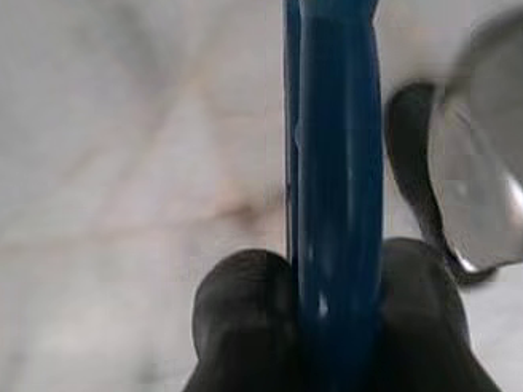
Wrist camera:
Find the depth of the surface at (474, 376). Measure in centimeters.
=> 6.4 cm
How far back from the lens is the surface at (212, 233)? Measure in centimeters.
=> 63.1 cm
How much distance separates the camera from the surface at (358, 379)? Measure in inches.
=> 2.7 in
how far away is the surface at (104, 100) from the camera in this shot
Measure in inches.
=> 24.4 in
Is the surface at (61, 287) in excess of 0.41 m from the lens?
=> yes
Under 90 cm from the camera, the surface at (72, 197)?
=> yes
